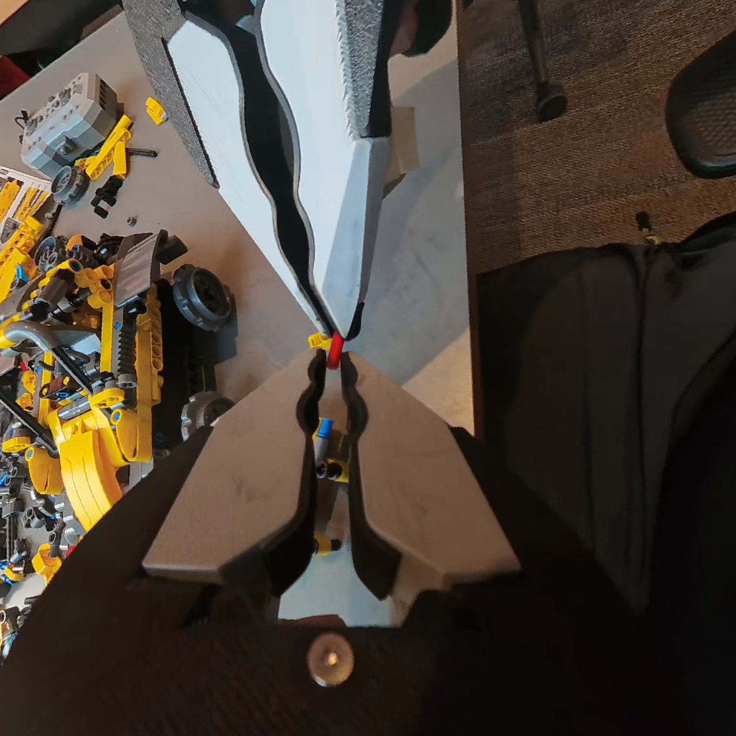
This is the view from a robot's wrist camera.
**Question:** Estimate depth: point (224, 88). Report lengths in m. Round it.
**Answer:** 0.12 m

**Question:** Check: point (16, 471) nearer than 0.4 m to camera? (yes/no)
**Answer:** yes

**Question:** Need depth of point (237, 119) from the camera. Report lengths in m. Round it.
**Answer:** 0.12 m

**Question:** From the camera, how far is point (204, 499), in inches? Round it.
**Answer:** 3 in

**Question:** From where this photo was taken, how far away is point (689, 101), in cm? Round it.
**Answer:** 22 cm

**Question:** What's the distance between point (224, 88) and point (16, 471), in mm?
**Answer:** 300 mm

